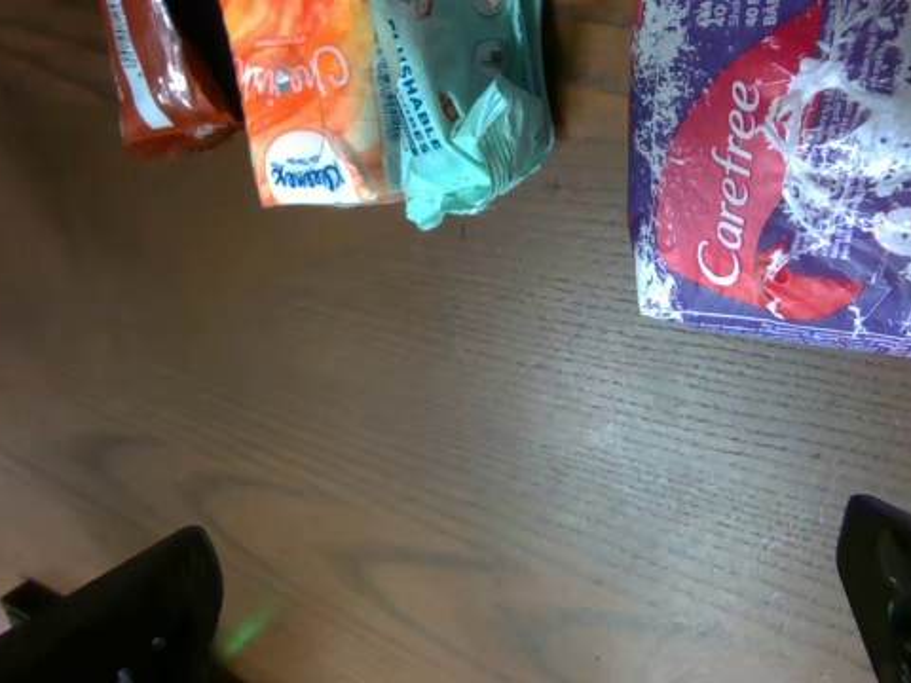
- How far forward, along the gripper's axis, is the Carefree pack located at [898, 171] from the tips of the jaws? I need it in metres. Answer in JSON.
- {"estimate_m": 0.040}
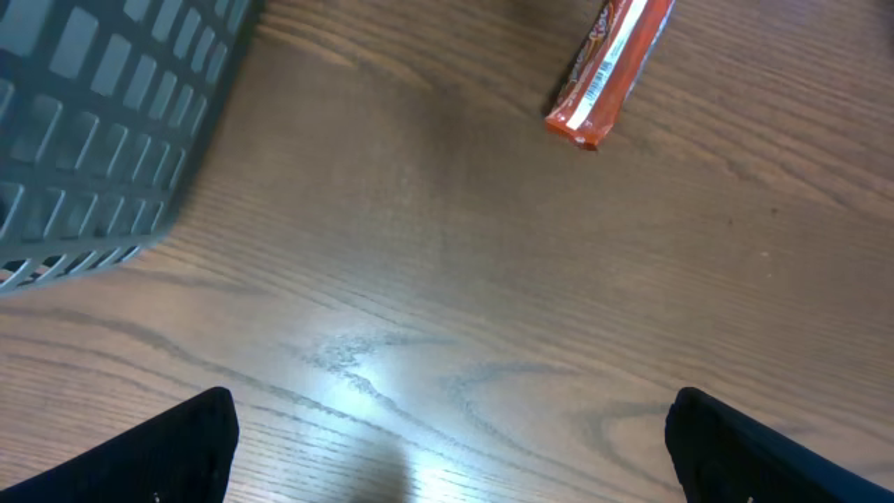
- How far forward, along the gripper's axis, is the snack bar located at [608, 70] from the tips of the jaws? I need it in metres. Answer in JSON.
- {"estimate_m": 0.281}
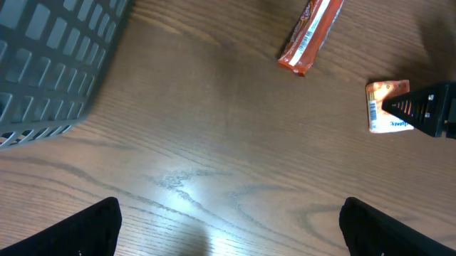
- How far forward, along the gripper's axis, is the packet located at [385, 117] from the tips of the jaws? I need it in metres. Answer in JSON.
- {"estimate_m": 0.241}
